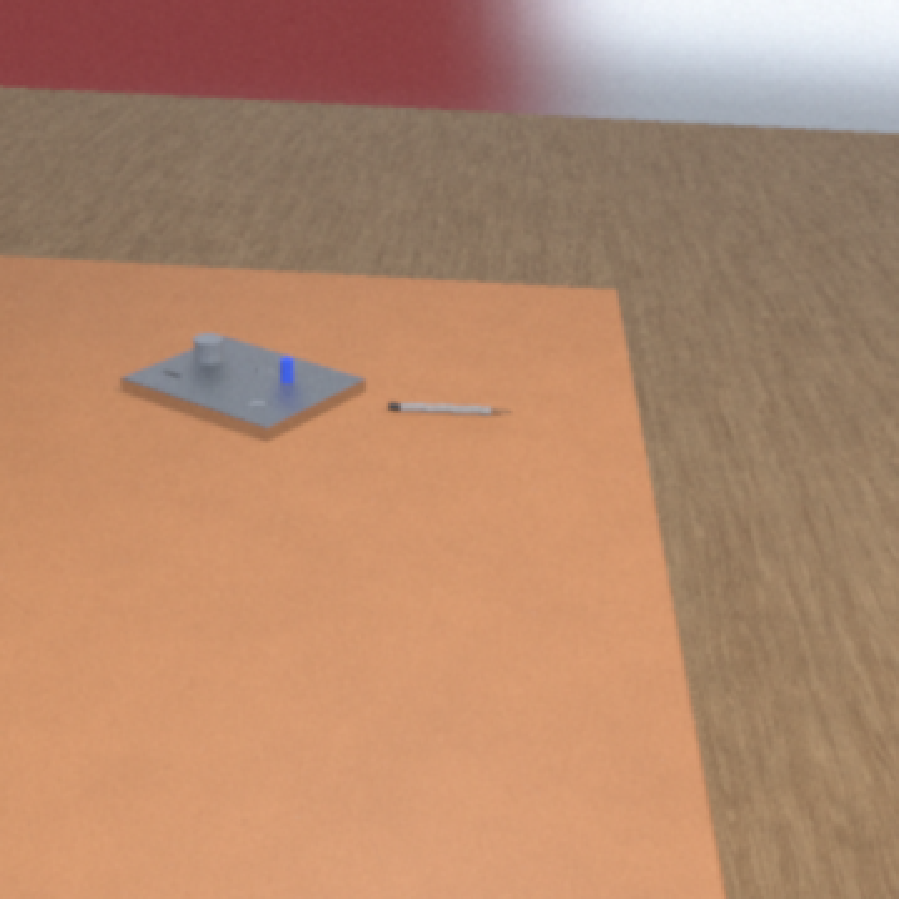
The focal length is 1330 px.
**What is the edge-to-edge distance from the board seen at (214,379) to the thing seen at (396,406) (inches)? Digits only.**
1.5

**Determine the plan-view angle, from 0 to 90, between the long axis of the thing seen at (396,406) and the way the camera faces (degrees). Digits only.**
90

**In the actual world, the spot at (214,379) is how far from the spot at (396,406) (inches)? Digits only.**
6.5

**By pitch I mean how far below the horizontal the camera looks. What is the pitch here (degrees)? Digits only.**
26

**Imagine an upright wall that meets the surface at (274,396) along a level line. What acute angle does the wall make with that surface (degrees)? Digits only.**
88

